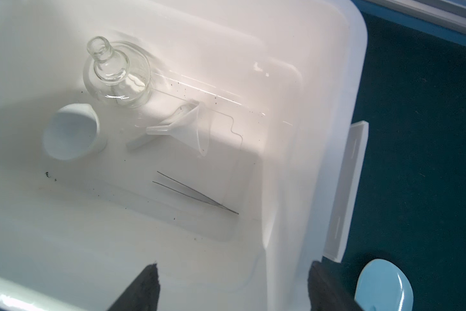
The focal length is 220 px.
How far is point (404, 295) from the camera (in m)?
0.27
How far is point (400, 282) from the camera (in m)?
0.27
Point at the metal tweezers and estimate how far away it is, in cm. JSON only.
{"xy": [196, 192], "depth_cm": 29.0}
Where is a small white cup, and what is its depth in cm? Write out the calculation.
Pixel: (71, 136)
Endpoints: (61, 108), (80, 157)
Size in pixels = √((80 − 61)² + (157 − 108)²) = 53 px
Actual size ≈ 6.0 cm
Distance = focal length × actual size ÷ size in pixels = 220 × 6.0 ÷ 53 = 24.9 cm
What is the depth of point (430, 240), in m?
0.29
